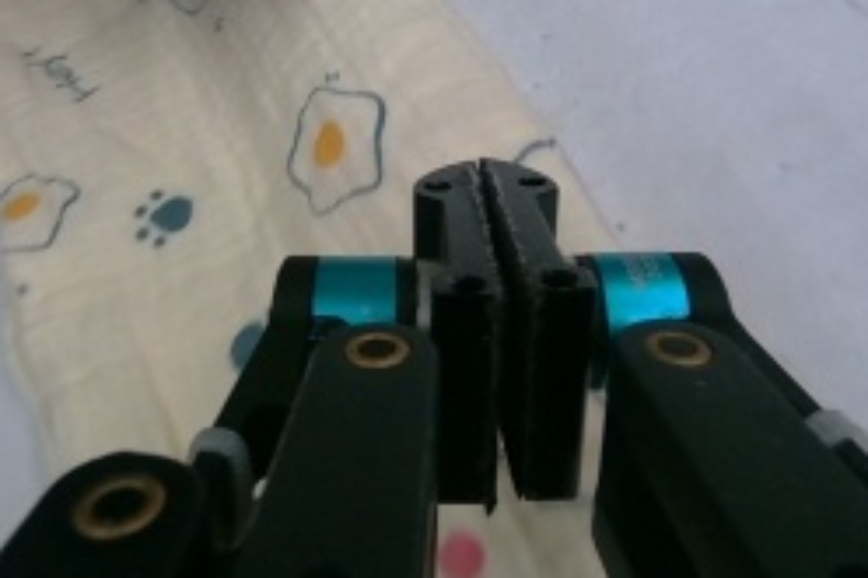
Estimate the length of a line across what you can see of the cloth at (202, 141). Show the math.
Actual size ≈ 13.6 cm
Edge pixels: (0, 230), (464, 26)
Size in pixels = √((464 − 0)² + (230 − 26)²) = 507 px
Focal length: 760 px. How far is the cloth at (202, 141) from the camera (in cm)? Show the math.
Depth = focal length × actual size ÷ size in pixels = 760 × 13.6 ÷ 507 = 20.4 cm
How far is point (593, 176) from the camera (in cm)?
17.3
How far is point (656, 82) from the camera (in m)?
0.18
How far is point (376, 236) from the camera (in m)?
0.17
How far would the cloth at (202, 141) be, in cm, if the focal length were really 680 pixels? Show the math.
Depth = focal length × actual size ÷ size in pixels = 680 × 13.6 ÷ 507 = 18.2 cm
